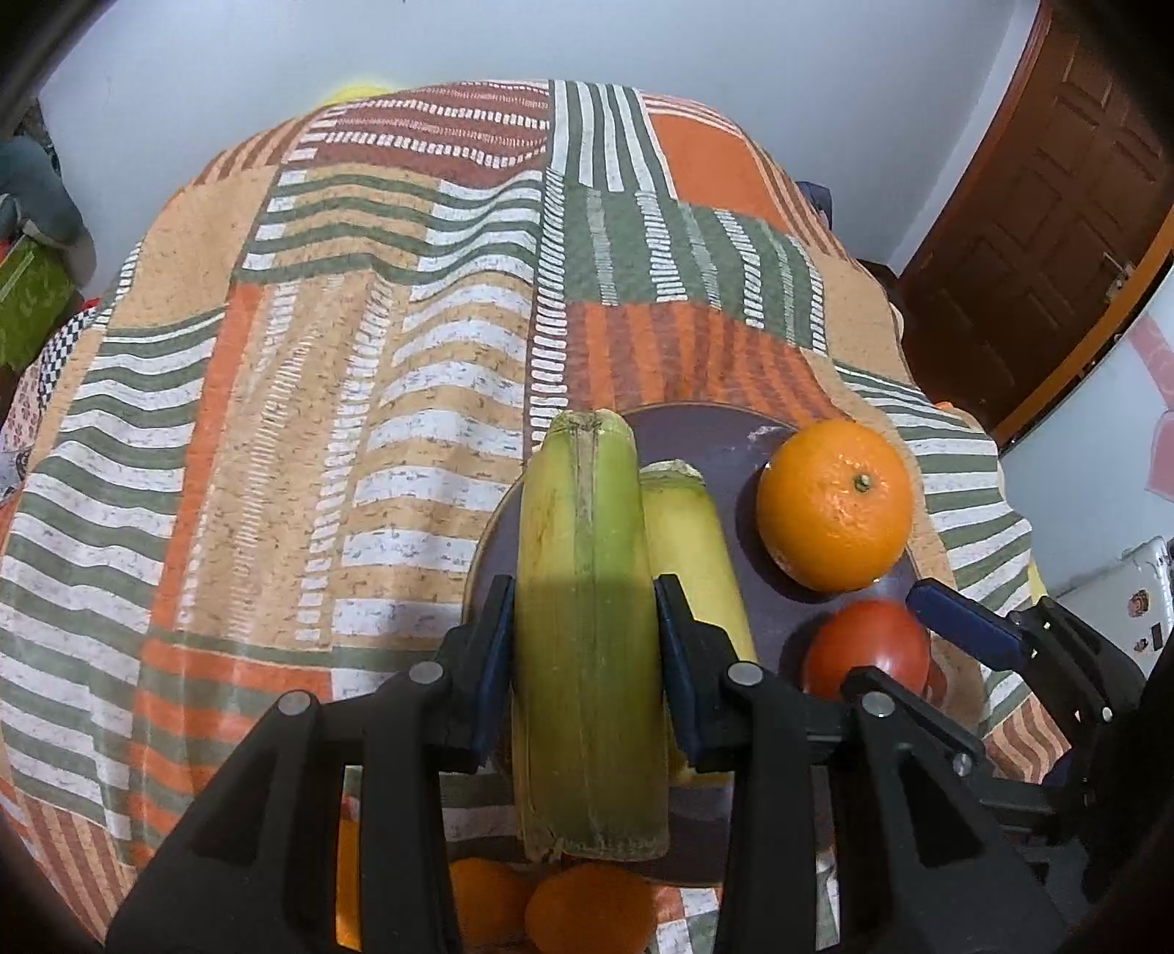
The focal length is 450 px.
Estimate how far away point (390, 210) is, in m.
0.224
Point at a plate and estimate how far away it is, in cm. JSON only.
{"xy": [720, 441], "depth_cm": 18.8}
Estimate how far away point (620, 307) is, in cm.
23.6
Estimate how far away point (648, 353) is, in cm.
22.0
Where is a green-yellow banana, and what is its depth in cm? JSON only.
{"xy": [588, 588], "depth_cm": 9.4}
